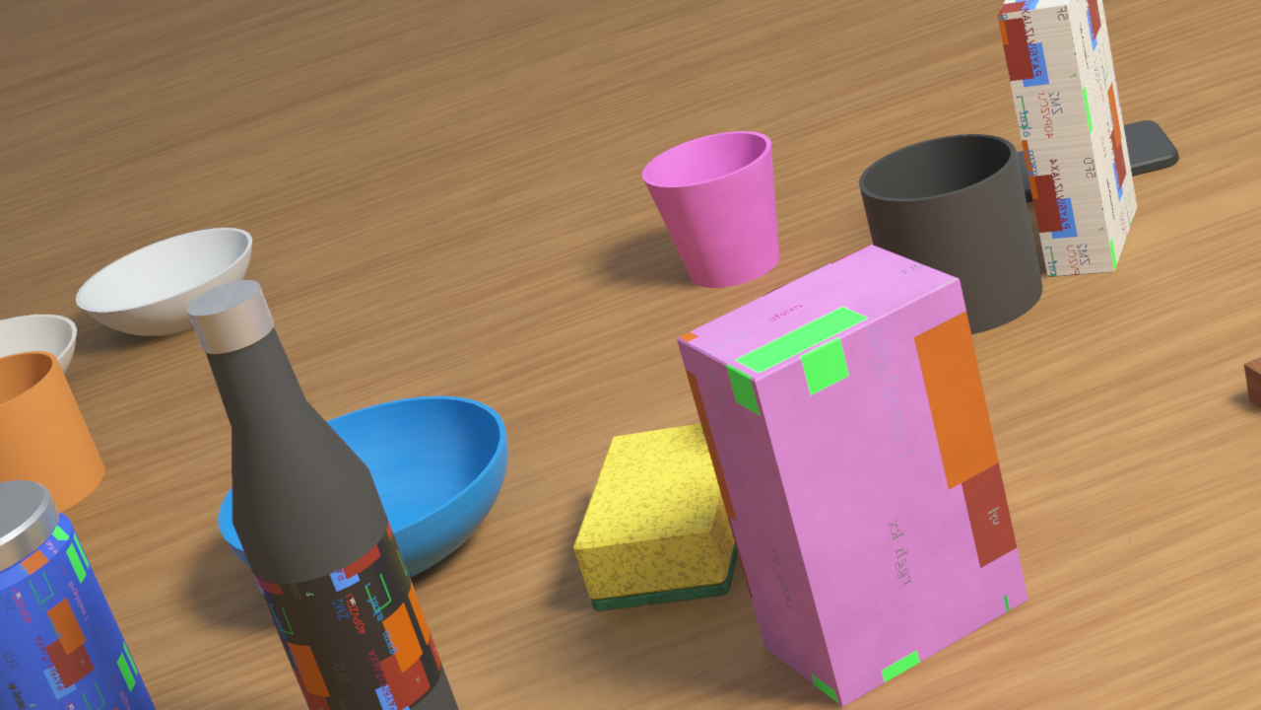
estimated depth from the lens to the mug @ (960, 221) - 1.05 metres
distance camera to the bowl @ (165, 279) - 1.48 metres
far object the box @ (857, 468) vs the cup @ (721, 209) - the cup
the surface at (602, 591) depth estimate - 0.93 metres
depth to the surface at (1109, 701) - 0.77 metres
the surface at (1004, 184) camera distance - 1.06 metres
